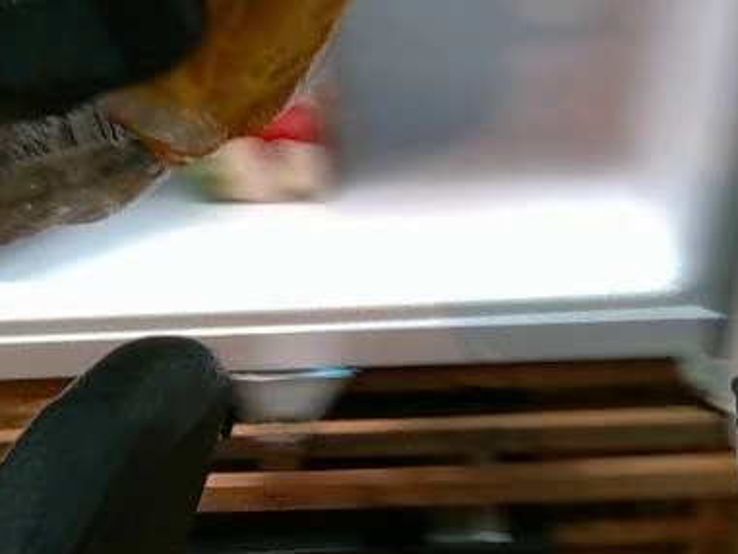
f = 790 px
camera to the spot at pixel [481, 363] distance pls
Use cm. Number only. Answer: 35.8
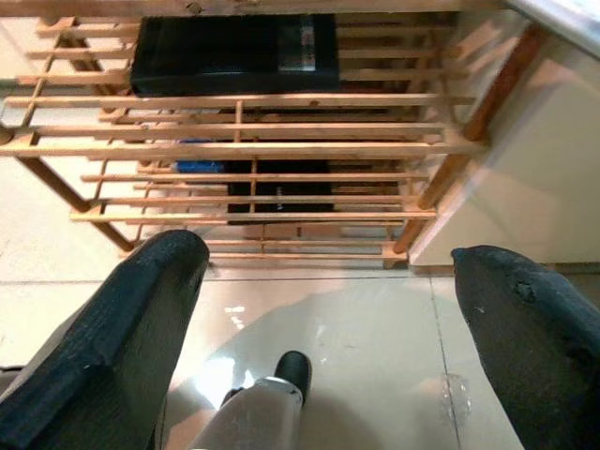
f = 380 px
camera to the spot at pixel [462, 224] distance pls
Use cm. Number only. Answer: 59.4
